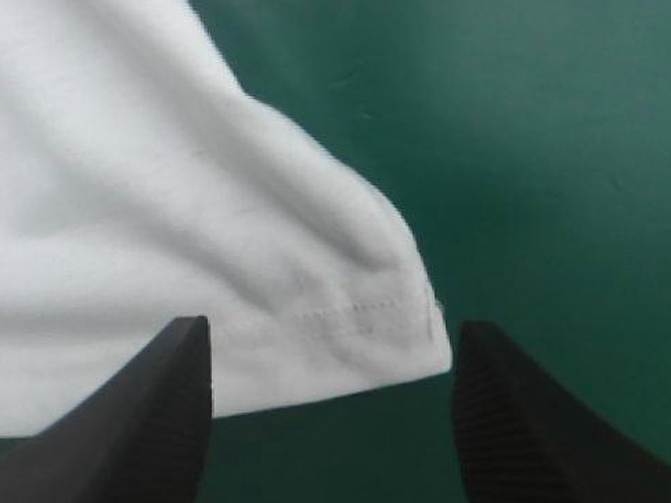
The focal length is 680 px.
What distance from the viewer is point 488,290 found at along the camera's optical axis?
161 mm

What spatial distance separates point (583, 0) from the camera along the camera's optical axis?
0.138 metres

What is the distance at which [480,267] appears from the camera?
0.160 m

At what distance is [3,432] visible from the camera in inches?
6.91

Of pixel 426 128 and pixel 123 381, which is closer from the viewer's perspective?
pixel 123 381

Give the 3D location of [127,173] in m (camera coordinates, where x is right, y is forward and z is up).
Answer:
(-0.047, 0.152, 0.017)

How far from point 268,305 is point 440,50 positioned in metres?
0.071

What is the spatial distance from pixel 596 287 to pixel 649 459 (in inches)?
3.30

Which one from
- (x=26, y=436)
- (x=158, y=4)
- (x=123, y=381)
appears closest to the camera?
(x=123, y=381)

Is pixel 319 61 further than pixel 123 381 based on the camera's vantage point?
Yes

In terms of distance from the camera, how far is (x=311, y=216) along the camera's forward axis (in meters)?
0.154

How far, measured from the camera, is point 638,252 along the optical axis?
0.154 meters

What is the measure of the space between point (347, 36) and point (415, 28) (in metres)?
0.015

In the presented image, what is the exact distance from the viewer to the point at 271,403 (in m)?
0.170

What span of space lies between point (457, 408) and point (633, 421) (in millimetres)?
73

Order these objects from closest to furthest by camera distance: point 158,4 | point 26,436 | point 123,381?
point 123,381 < point 158,4 < point 26,436

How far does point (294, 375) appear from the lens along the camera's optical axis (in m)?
0.167

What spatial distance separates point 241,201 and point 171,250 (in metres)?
0.020

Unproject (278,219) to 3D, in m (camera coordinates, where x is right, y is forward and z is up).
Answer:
(-0.013, 0.157, 0.007)

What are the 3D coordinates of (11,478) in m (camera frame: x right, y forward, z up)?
(-0.033, 0.073, -0.023)

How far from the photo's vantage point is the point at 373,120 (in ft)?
0.488
